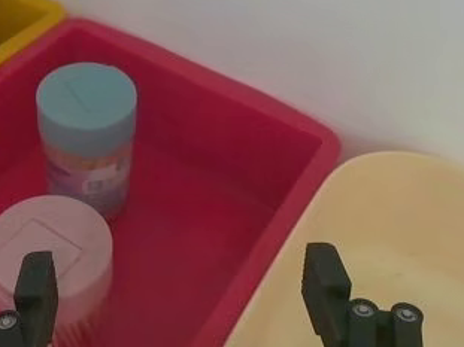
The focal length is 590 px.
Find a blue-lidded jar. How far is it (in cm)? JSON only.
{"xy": [85, 97], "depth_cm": 28.3}
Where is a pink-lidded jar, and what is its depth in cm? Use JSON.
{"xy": [58, 224], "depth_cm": 23.2}
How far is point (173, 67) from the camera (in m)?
0.330
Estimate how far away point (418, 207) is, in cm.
29.8
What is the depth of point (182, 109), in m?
0.338
